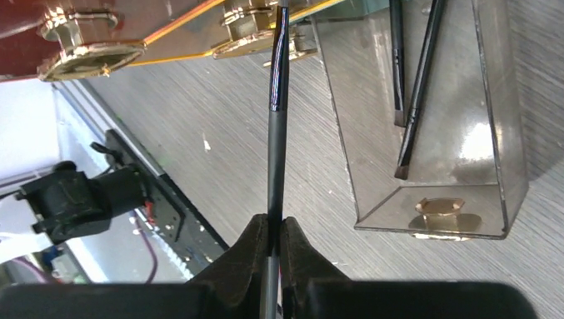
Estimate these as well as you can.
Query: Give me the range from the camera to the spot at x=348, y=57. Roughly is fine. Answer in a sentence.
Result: The depth is 10 inches.
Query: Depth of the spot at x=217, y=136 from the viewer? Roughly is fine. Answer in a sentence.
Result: Its depth is about 15 inches.
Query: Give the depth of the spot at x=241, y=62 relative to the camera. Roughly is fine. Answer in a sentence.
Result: I'd estimate 13 inches.
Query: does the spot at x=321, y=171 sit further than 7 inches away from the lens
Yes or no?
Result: Yes.
